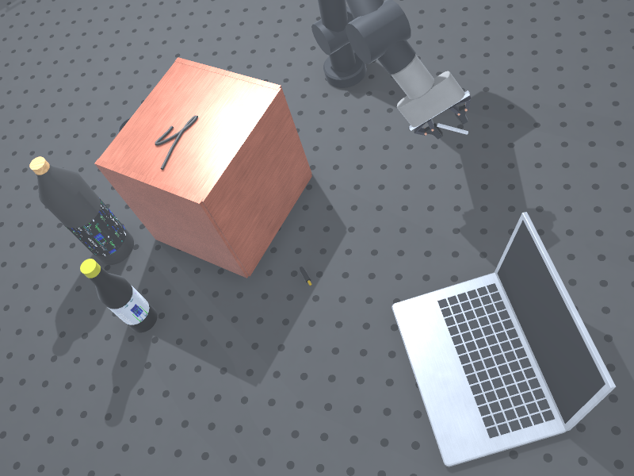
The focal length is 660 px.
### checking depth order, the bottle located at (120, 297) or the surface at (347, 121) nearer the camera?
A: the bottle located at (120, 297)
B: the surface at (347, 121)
A

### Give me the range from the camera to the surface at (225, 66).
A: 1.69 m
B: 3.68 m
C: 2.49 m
A

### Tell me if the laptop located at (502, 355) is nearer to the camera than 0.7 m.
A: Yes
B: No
B

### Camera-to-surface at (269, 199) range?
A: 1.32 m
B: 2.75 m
A

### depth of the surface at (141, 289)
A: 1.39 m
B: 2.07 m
A

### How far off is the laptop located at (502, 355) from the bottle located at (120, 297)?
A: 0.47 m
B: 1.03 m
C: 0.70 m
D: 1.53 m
C

